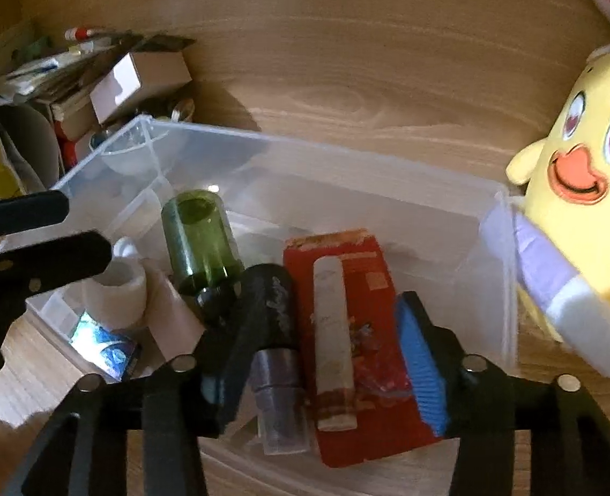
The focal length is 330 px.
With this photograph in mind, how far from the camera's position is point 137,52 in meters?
0.215

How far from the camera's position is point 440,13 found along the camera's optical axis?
171mm

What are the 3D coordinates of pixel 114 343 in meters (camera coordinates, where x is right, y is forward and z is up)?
(-0.112, 0.166, -0.058)

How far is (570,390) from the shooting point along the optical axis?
59 mm

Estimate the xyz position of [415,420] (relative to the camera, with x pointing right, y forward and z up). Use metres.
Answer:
(0.045, 0.121, -0.074)

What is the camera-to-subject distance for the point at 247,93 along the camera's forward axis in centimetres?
27.7

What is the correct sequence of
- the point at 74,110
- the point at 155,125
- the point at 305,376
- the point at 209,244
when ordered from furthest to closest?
the point at 74,110 → the point at 155,125 → the point at 209,244 → the point at 305,376

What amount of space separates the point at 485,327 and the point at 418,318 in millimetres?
56

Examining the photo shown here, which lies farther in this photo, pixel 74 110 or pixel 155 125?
pixel 74 110

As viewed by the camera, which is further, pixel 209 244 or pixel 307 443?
pixel 209 244

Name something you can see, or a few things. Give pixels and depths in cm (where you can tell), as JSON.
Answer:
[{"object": "green glass bottle", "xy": [201, 241]}, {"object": "black-capped tube", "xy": [275, 335], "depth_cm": 14.1}, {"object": "clear plastic bin", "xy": [385, 168]}, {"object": "white tube", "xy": [334, 339], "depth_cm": 13.8}]

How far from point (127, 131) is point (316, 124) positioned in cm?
15.9

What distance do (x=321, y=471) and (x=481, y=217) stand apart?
0.532ft

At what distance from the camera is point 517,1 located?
0.459 feet

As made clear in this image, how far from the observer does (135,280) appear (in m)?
0.165

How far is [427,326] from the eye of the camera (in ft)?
0.306

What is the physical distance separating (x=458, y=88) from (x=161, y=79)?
0.246 m

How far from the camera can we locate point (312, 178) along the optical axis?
0.199 metres
